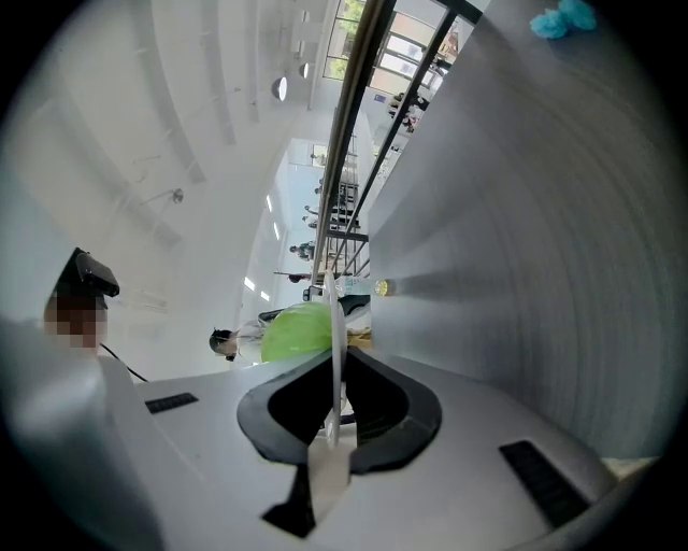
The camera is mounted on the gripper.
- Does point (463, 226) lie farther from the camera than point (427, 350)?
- no
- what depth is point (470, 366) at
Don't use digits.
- twenty-two centimetres
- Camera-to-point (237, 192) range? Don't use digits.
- two hundred eighty-three centimetres
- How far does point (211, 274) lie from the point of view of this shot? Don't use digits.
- two hundred thirty-eight centimetres
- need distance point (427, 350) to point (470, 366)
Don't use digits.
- twelve centimetres
